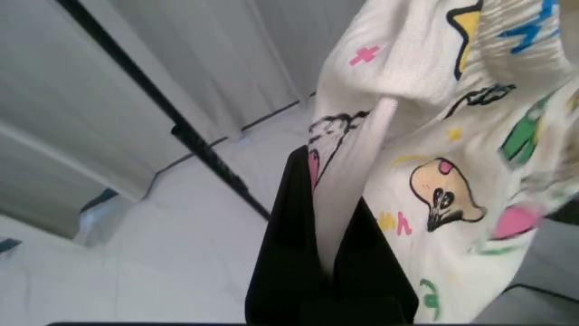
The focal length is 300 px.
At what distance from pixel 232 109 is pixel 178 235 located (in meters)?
0.66

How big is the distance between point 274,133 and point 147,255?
2.738ft

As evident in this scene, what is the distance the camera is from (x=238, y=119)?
1517 mm

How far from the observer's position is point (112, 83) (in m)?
1.14

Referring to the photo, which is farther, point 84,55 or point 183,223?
point 183,223

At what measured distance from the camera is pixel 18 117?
40.24 inches

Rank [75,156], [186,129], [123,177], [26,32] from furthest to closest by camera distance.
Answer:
[123,177] → [75,156] → [26,32] → [186,129]

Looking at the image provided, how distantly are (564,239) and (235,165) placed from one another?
127.2 cm

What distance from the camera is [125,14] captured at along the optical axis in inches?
37.41

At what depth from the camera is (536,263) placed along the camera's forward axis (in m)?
0.88

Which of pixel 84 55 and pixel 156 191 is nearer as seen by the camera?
pixel 84 55

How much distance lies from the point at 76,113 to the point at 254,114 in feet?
2.53

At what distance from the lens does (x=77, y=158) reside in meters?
1.22

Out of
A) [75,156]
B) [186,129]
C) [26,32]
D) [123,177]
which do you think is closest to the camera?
[186,129]

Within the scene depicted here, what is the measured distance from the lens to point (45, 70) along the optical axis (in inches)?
39.11

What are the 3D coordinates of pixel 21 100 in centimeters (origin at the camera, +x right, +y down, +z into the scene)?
(-93.4, -23.0, 102.1)

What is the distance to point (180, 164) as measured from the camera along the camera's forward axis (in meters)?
1.59

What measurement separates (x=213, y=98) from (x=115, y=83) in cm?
40.1

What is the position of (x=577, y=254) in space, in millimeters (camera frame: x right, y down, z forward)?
(845, 257, 852)

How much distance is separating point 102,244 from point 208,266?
0.64 m

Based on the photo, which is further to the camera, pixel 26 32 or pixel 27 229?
pixel 27 229

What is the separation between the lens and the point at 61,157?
3.757 ft

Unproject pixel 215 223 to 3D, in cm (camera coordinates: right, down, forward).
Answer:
(-32.3, 26.1, 132.8)
